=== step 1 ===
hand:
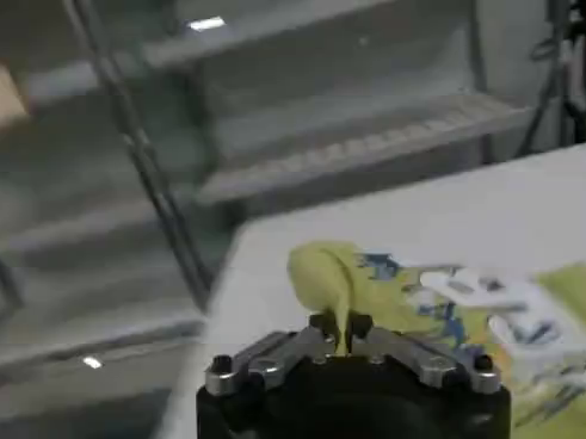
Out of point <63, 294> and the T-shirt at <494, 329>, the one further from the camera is point <63, 294>.
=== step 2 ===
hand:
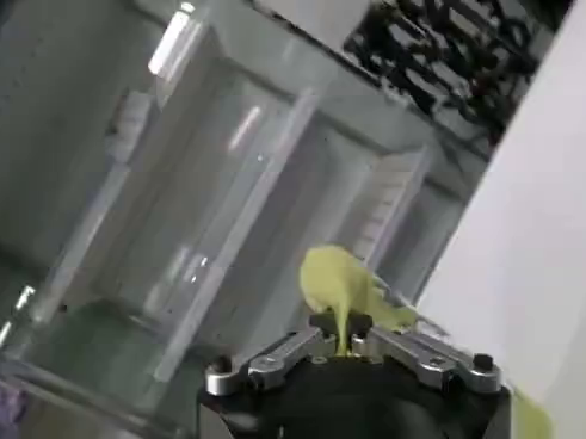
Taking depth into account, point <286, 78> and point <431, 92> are 0.5 metres apart.
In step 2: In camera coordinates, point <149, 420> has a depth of 0.9 metres.
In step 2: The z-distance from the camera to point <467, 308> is 0.5 metres.
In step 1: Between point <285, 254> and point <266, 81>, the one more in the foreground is point <285, 254>.
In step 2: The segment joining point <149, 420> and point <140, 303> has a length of 0.5 metres.
